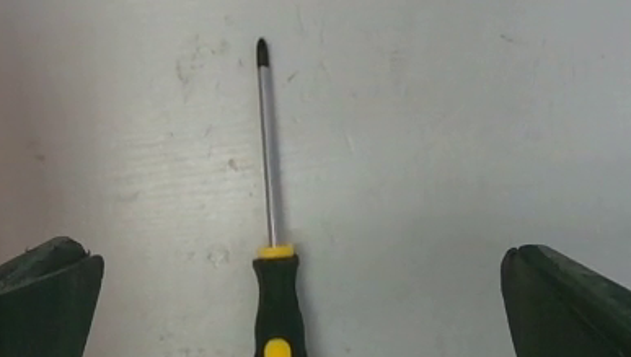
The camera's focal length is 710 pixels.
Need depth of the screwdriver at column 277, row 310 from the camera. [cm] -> about 32.0 cm
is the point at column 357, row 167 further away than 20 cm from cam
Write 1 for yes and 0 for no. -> 1
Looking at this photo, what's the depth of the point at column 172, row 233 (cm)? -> about 33.9 cm
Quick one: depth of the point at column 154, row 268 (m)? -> about 0.339 m
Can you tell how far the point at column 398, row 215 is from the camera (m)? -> about 0.340 m
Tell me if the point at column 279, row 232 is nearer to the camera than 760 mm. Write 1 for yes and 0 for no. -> 1
